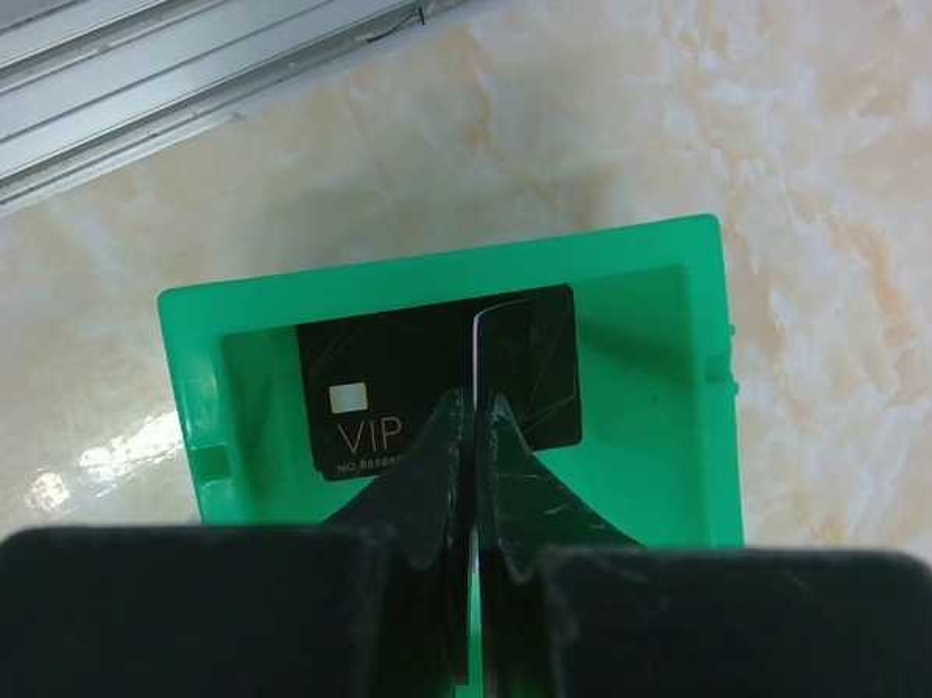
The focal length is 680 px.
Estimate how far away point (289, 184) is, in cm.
20.4
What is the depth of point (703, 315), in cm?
15.0
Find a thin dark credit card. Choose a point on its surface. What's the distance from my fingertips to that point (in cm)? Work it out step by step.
Where the fingertips would meet: at (472, 412), depth: about 14.9 cm
Thin dark credit card: at (385, 359), depth: about 18.8 cm
Forward = object depth - fingertip depth = 18.8 - 14.9 = 3.9 cm
Right of the fingertips: about -2.4 cm
Down from the fingertips: about -1.0 cm
Straight-line distance = sqrt(forward^2 + right^2 + down^2) = sqrt(3.9^2 + (-2.4)^2 + (-1.0)^2) = 4.7 cm
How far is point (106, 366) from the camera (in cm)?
19.9
